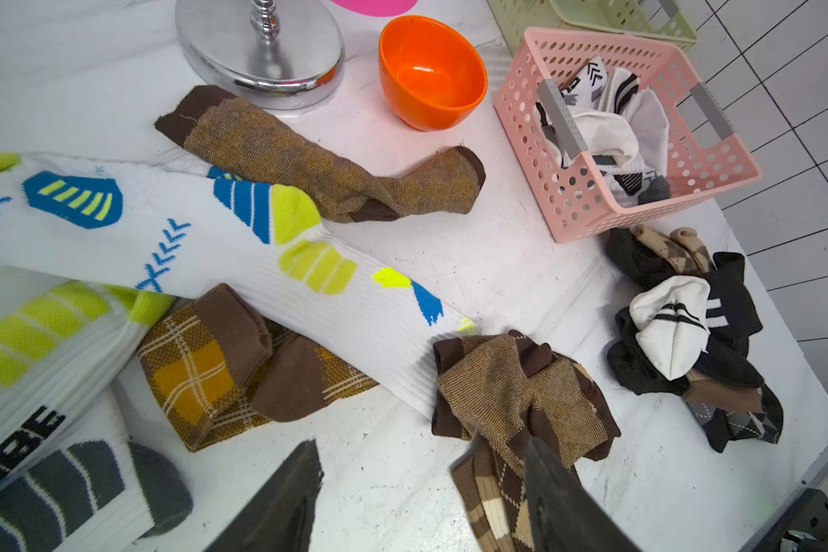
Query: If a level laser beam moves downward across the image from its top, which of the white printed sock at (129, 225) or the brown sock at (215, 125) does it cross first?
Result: the brown sock
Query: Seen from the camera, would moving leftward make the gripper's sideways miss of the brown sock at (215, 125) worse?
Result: no
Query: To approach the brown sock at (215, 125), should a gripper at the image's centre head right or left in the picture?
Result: left
